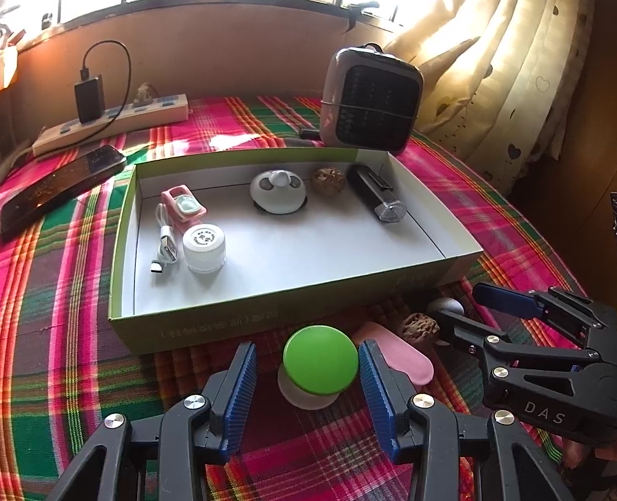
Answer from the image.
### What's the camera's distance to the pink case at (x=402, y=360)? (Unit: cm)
12.6 centimeters

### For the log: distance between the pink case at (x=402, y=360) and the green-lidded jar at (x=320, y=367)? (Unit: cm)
4.7 centimeters

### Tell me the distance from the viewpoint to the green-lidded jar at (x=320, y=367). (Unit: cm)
10.5 centimeters

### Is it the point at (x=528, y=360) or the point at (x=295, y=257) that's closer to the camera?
the point at (x=528, y=360)

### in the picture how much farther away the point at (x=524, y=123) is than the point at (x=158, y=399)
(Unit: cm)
49.1 centimeters

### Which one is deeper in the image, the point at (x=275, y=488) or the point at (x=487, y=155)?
the point at (x=487, y=155)

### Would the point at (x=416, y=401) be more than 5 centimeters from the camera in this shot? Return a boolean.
true

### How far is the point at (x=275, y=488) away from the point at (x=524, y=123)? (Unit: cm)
98.2 centimeters

